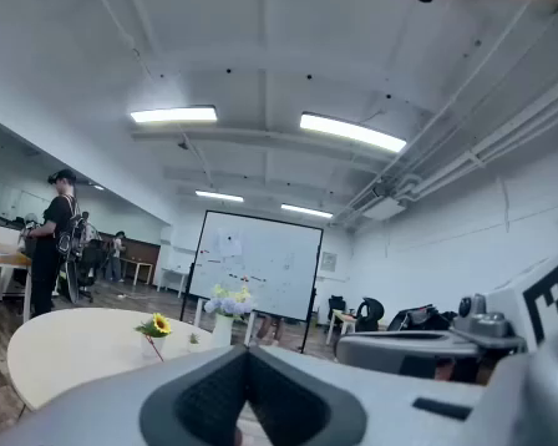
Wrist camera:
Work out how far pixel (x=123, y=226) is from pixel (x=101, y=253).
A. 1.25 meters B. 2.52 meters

B

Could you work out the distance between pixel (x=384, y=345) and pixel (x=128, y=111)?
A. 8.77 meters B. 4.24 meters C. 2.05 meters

B

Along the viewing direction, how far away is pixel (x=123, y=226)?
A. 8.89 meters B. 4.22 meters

B

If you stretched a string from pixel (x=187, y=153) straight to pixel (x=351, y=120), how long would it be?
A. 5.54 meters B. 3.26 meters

B

